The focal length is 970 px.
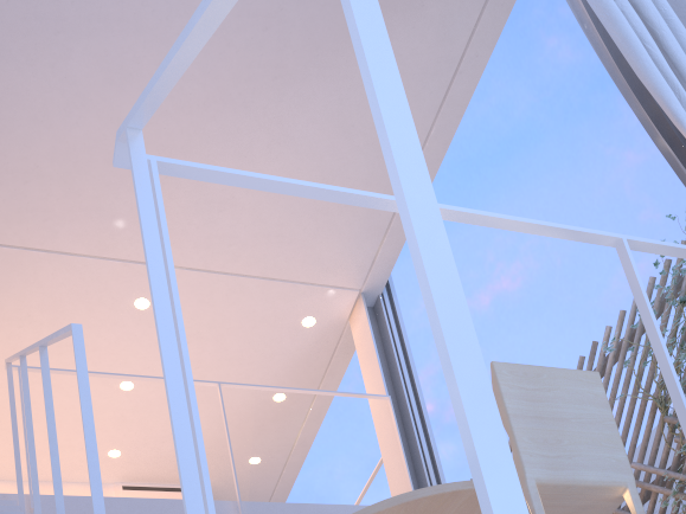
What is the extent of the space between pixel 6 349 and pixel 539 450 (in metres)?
3.09

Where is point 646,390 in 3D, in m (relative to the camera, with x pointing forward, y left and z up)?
(4.97, -1.48, -0.58)

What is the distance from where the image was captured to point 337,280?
4163mm

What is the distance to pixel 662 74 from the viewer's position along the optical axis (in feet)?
7.22

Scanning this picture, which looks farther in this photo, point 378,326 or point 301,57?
point 378,326

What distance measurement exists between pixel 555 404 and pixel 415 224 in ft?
3.55

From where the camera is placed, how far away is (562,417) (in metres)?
1.49

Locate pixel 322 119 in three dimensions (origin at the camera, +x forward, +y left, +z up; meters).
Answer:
(3.68, 0.06, 0.40)

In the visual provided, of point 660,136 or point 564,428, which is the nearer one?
point 564,428

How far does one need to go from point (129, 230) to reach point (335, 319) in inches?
36.1

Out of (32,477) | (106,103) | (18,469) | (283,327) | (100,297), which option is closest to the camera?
(32,477)

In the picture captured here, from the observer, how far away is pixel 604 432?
1.50 meters

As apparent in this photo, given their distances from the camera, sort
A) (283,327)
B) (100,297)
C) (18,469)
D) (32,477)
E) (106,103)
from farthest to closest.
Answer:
1. (283,327)
2. (100,297)
3. (106,103)
4. (18,469)
5. (32,477)

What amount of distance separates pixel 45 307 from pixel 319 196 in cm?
283

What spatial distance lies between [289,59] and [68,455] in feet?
6.69

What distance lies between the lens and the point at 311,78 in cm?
358

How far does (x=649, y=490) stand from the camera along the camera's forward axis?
481 centimetres

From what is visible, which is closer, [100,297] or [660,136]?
[660,136]

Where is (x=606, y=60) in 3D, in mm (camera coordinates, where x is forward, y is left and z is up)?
(2840, -647, 435)

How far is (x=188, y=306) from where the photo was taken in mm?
4105

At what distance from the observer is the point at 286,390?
12.1ft

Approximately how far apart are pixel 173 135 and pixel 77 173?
34 cm

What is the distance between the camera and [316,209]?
391 cm
